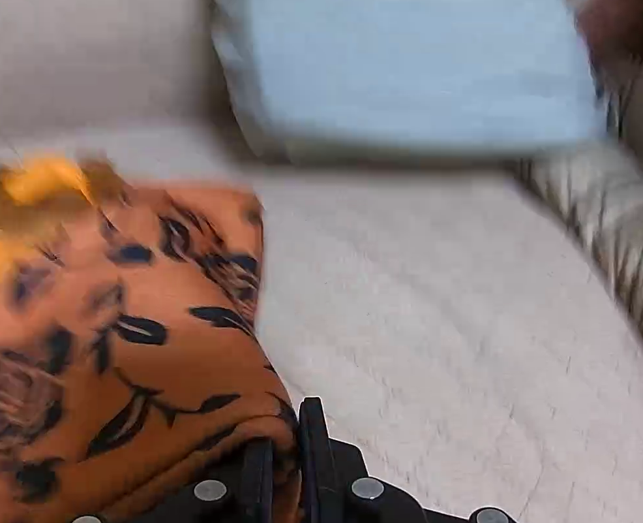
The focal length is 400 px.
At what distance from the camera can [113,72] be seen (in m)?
0.35

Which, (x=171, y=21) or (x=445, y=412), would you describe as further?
(x=171, y=21)

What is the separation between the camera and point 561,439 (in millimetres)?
201

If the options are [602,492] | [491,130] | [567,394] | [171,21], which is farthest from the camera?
[171,21]

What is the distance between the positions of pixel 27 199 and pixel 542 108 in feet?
1.40

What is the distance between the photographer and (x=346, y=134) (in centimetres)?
27.4

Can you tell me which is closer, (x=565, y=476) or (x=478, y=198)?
(x=565, y=476)

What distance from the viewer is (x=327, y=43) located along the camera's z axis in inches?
9.90

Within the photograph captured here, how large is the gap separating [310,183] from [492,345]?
0.18m

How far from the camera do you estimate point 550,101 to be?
0.30 m

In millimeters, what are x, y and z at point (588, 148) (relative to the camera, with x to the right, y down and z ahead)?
(273, -121, 334)

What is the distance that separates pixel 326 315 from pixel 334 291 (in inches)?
0.73

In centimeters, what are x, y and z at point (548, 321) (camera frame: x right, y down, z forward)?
(16.7, 3.9, 26.1)

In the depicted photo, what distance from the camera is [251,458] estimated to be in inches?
3.28

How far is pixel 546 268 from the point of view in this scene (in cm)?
29.7

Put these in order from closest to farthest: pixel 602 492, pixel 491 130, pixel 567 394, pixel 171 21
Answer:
pixel 602 492 → pixel 567 394 → pixel 491 130 → pixel 171 21

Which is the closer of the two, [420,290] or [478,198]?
[420,290]

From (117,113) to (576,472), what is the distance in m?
0.51

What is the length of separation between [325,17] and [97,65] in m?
0.26

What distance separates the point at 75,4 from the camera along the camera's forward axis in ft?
1.01

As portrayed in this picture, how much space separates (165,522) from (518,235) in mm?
334

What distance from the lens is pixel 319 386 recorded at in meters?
0.21

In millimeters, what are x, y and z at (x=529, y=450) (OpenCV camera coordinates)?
(125, 105, 195)
